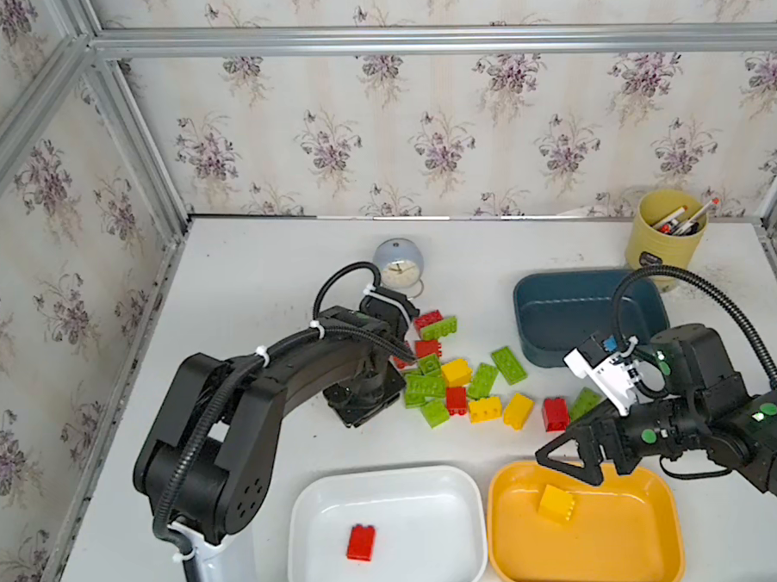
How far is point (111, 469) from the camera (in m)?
0.924
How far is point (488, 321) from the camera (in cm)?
107.4
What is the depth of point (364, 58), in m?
1.062
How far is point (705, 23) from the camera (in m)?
1.006
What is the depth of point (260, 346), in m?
0.551
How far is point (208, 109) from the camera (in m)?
1.128
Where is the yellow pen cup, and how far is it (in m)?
(668, 225), 1.098 m
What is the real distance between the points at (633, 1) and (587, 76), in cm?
13.9
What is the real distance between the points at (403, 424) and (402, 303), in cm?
24.2
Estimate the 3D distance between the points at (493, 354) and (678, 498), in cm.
34.7
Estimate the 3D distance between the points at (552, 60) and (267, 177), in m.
0.577
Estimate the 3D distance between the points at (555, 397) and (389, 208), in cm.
52.7
